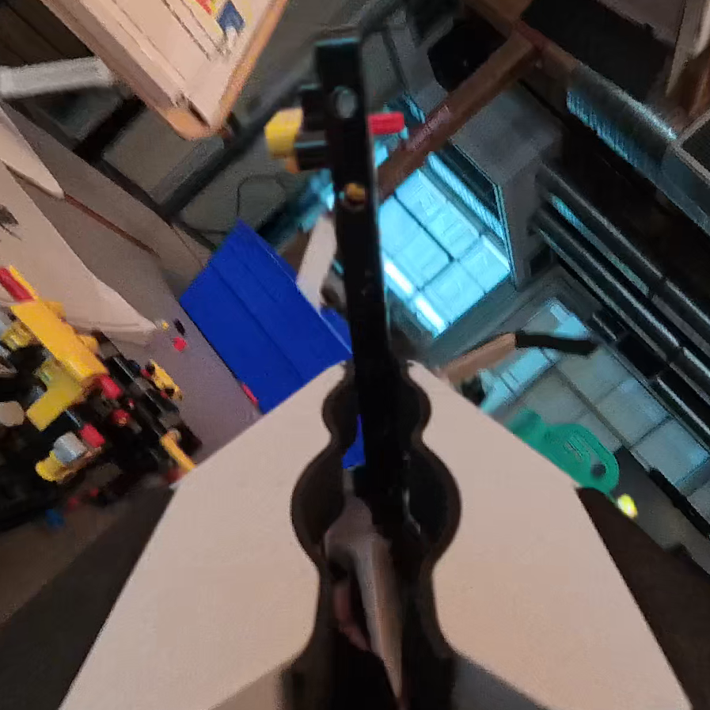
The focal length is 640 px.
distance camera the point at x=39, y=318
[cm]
21.3

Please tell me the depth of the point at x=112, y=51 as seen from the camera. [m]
0.506

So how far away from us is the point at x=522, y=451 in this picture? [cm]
10.1

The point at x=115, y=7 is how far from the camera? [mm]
496

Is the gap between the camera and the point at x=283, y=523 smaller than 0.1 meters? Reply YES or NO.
YES

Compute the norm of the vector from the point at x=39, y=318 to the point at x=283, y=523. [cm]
15.9

